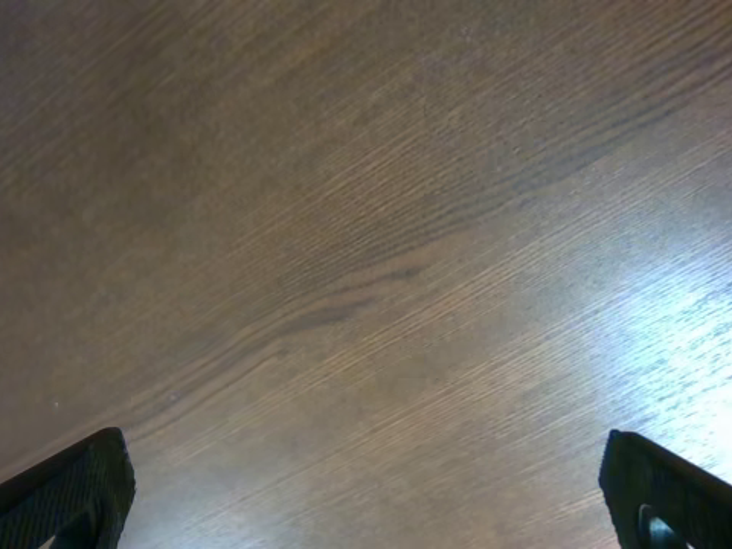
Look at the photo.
Measured in 3D, the distance from pixel (561, 177) to pixel (388, 138) is 9.9 cm.
The estimated depth of pixel (691, 124) from the camera is 26.0 cm.
Relative to the camera, pixel (388, 138) sits at a depth of 27.6 cm.
